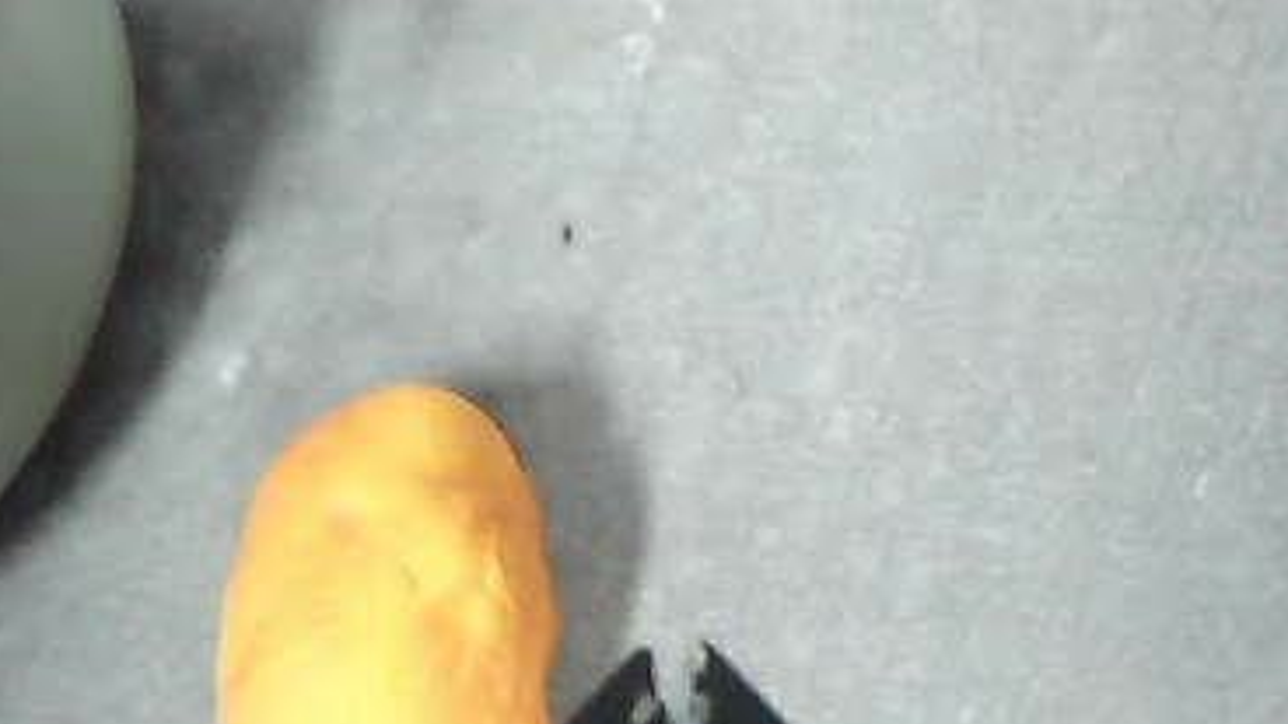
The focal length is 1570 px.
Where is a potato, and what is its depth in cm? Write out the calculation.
Location: (393, 631)
Edge pixels: (218, 615), (555, 653)
Apparent span = √((555 - 218)² + (653 - 615)²) = 339 px
Physical span ≈ 6.4 cm
Distance from the camera = focal length · physical span / apparent span = 1570 · 6.4 / 339 = 29.6 cm
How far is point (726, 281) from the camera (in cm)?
34.2
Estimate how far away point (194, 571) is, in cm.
36.0
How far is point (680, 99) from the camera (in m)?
0.356
